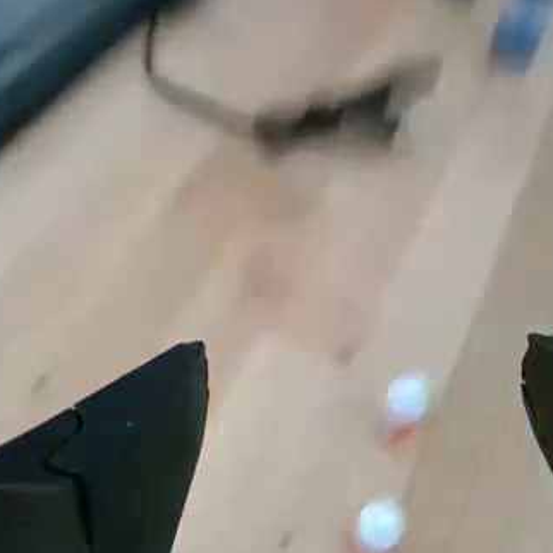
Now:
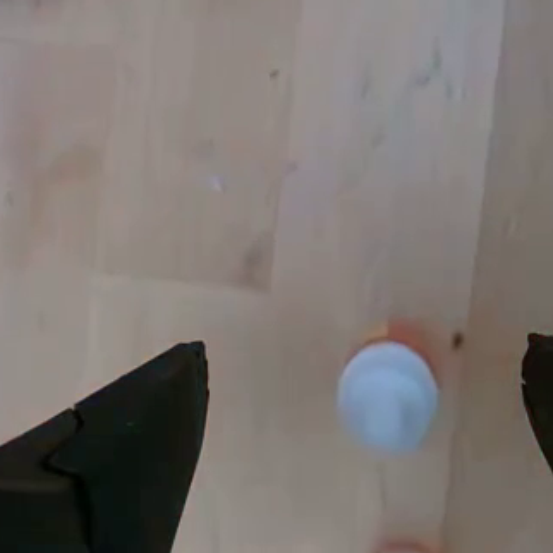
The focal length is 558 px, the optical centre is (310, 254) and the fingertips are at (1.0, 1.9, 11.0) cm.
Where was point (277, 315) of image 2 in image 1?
[349, 380]
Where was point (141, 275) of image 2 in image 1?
[288, 343]
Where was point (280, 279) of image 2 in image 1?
[355, 364]
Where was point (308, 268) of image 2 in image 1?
[371, 363]
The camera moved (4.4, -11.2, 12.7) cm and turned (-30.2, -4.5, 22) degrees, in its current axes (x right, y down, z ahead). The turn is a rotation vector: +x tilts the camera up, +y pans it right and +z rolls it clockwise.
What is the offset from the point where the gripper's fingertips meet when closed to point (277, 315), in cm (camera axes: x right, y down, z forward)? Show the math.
Match in image 1: (349, 380)
Lens distortion: small
Corrected for the turn = (349, 380) rotated by (30.2, 4.5, -22) degrees = (383, 51)
Disparity in y = 51 - 315 = -264 px
Pixels from centre = 51 - 254 = -203 px
Depth = (focal length × move down - pixels from centre × move ahead) / disparity = (558 × (-11.2) - (-203) × 12.7) / (-264) = (-6249.6 - (-2578.1)) / (-264) = -3671.5 / (-264) = 13.9 cm
Right of the camera = (x - centre x) × depth / focal length = (277 - 310) × 13.9 / 558 = -0.8 cm
Down from the camera = (y - centre y) × depth / focal length = (315 - 254) × 13.9 / 558 = 1.5 cm
Offset = (right, down, depth) - fingertips = (-0.8, 1.5, 13.9) - (1.0, 1.9, 11.0) = (-1.8, -0.4, 2.9) cm
Would closing now pinch that exact spot? no
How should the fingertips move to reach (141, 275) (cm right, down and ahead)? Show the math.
Match in image 1: (288, 343)
Lens distortion: small
Corrected for the turn = (288, 343) rotated by (30.2, 4.5, -22) degrees = (309, 39)
Disparity in y = 39 - 275 = -236 px
Pixels from centre = 39 - 254 = -215 px
Depth = (focal length × move down - pixels from centre × move ahead) / disparity = (558 × (-11.2) - (-215) × 12.7) / (-236) = (-6249.6 - (-2730.5)) / (-236) = -3519.1 / (-236) = 14.9 cm
Right of the camera = (x - centre x) × depth / focal length = (141 - 310) × 14.9 / 558 = -4.5 cm
Down from the camera = (y - centre y) × depth / focal length = (275 - 254) × 14.9 / 558 = 0.6 cm
Offset = (right, down, depth) - fingertips = (-4.5, 0.6, 14.9) - (1.0, 1.9, 11.0) = (-5.5, -1.3, 3.9) cm
Would closing now pinch that exact spot? no
